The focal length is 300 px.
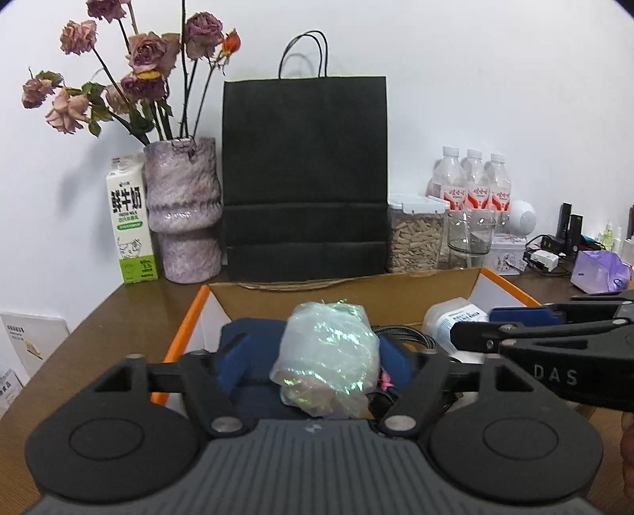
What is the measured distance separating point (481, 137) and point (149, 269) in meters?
0.714

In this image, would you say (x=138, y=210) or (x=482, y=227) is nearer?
(x=138, y=210)

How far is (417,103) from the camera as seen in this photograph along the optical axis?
19.29 inches

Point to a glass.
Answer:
(470, 238)

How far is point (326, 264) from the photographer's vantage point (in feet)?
1.539

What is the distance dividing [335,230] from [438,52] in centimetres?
43.8

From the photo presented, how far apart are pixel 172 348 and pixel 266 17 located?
576mm

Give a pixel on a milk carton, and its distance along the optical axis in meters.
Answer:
(131, 222), 0.445 meters

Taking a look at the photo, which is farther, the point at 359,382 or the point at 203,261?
the point at 203,261

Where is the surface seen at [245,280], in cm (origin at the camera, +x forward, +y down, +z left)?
(47.1, 2.5, 11.2)

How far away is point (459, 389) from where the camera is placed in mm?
87

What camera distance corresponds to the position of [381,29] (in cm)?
43.0

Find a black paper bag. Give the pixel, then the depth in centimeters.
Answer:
[305,178], 43.1 centimeters

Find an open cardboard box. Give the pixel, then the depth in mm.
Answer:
(349, 291), 317 mm

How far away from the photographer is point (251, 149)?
41.1 centimetres

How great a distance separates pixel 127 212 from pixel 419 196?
53.5 centimetres

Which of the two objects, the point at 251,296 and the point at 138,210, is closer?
the point at 251,296

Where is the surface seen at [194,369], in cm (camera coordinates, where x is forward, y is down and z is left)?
(8.6, 3.3, 3.9)

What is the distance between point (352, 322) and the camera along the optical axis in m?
0.137

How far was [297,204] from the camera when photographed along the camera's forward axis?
44.3cm

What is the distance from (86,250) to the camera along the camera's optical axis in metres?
0.552
